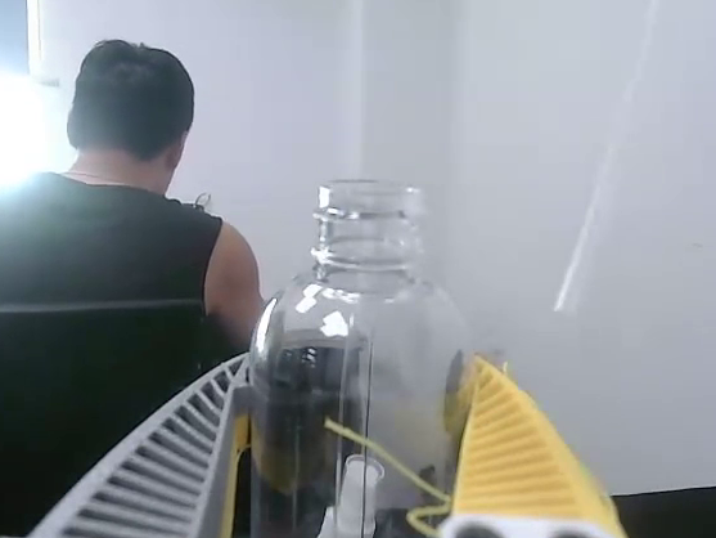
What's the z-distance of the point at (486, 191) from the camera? 129.1 centimeters
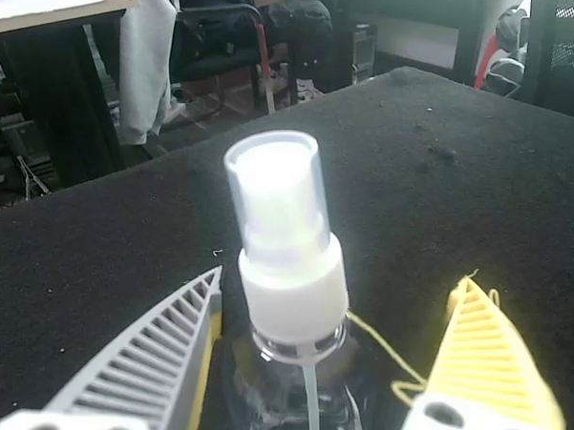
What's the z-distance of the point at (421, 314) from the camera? 24.2 centimeters
